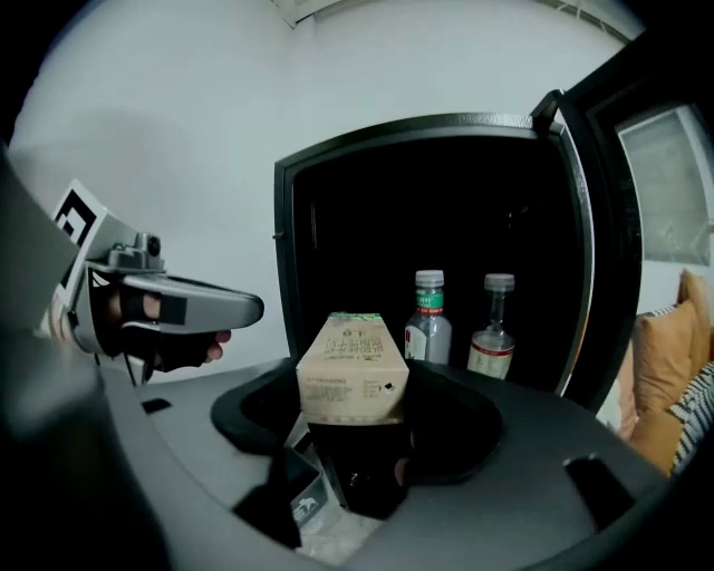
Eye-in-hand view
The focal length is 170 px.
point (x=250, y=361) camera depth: 49cm
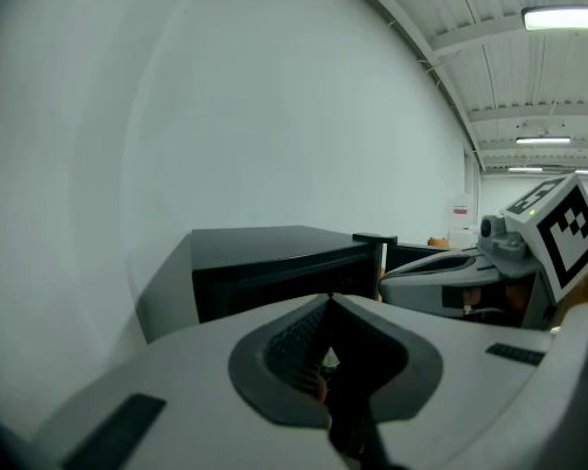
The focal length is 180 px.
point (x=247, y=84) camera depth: 47cm
